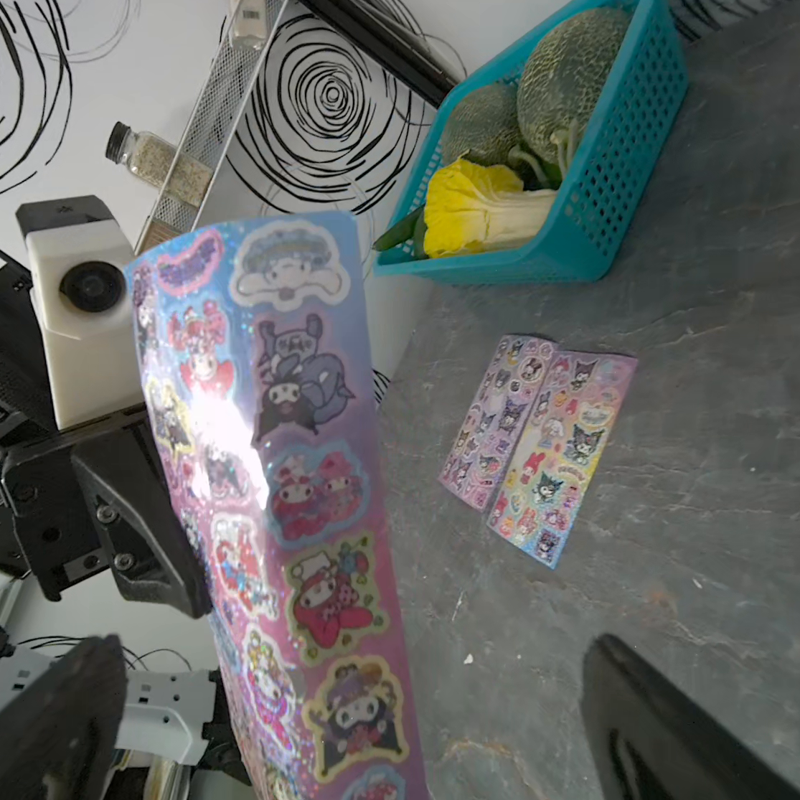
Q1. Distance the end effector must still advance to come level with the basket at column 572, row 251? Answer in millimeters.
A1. 350 millimeters

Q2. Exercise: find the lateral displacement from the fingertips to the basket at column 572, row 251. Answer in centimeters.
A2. Right 18 centimeters

